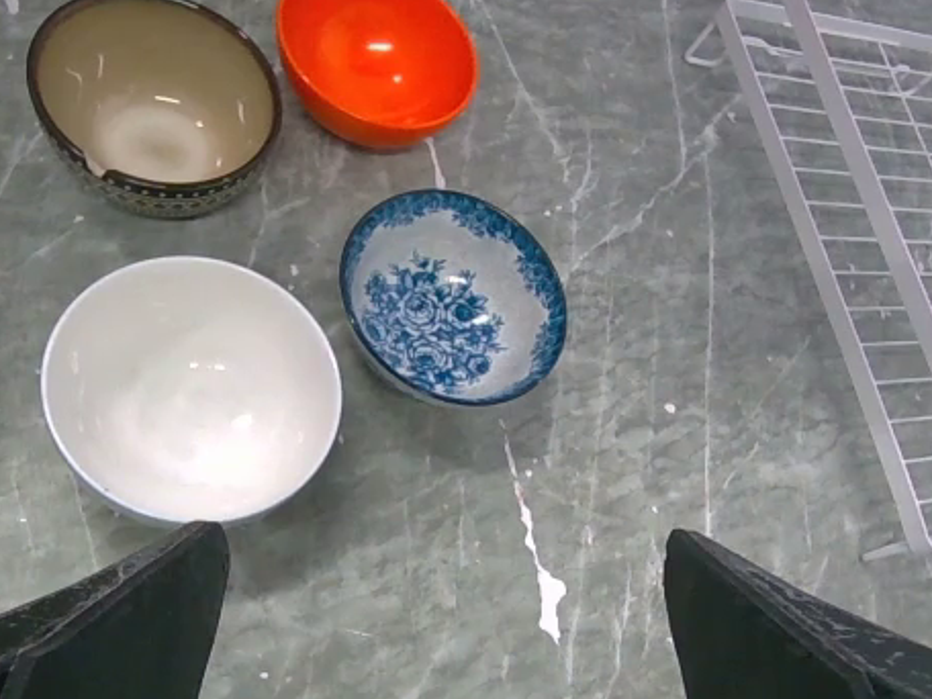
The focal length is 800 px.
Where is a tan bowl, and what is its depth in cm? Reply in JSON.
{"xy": [154, 92], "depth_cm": 40.9}
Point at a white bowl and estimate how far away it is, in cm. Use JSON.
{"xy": [191, 379], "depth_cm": 37.5}
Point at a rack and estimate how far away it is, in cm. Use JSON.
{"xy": [926, 234], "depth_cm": 64.7}
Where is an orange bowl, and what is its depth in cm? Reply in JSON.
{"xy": [381, 62], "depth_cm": 46.8}
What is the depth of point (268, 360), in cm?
36.7
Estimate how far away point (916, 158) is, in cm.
67.6
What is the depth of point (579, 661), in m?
0.416
